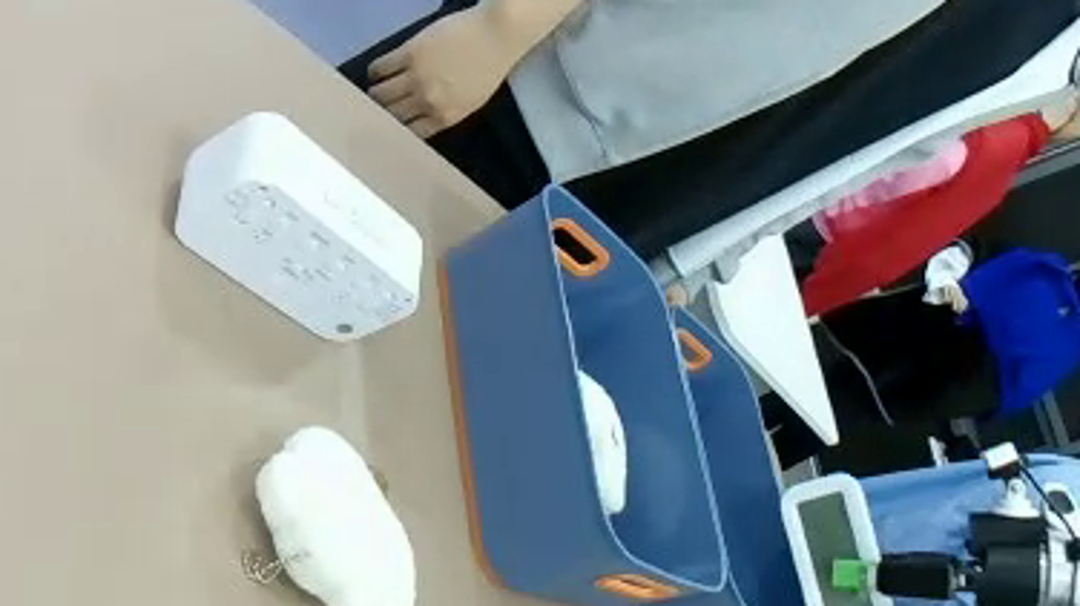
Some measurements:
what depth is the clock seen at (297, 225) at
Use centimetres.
About 48.1 centimetres.

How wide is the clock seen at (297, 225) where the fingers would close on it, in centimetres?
My estimate is 7.9 centimetres.

